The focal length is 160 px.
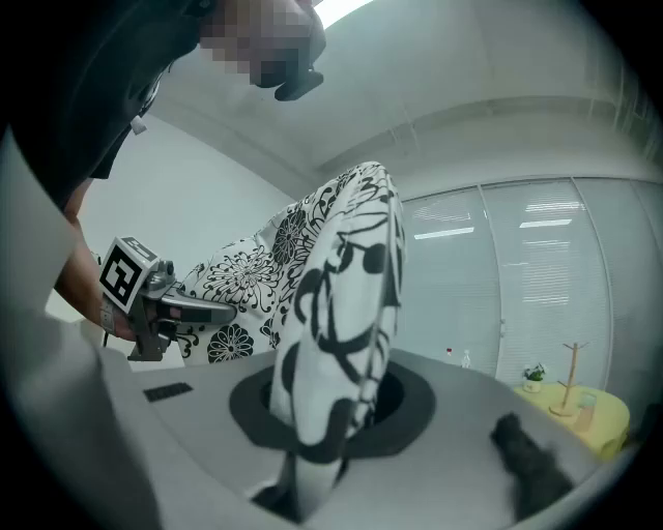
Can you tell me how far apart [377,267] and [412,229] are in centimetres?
112.9

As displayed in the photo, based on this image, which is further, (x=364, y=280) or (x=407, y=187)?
(x=407, y=187)

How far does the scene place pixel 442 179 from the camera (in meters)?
0.89

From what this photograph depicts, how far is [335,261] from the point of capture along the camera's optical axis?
7.4 centimetres

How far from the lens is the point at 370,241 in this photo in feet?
0.24

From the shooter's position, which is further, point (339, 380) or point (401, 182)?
point (401, 182)

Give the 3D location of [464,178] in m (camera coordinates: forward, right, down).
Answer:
(0.797, 0.893, -0.584)

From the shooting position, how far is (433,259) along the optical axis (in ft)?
3.02

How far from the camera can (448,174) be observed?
2.852 ft

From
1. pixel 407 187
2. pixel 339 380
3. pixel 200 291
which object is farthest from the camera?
pixel 407 187

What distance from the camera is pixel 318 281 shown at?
0.232 feet

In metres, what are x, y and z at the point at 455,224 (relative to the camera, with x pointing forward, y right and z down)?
(0.847, 0.791, -0.261)

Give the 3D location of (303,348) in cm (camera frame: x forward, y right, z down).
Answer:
(6.0, -1.3, 3.5)

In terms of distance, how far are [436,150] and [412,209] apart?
53.9cm

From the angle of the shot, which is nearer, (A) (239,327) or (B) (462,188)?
(A) (239,327)

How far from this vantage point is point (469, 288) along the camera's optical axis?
757 mm

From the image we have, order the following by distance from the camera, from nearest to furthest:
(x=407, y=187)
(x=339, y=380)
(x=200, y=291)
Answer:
(x=339, y=380), (x=200, y=291), (x=407, y=187)

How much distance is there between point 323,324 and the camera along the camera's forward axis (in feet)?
0.20

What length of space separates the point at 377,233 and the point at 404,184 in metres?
1.29

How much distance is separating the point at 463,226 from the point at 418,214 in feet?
1.05

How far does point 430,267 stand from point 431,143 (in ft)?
3.29

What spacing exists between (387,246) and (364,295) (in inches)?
1.02

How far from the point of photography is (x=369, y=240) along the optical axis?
0.07m
